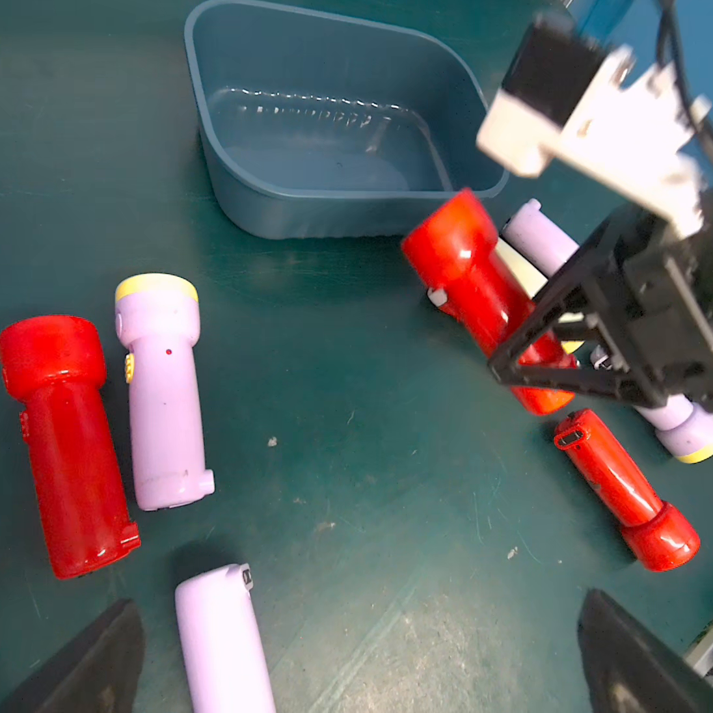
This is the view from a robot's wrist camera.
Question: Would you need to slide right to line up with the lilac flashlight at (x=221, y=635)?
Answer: no

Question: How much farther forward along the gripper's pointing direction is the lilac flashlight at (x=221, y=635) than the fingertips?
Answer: 6.2cm

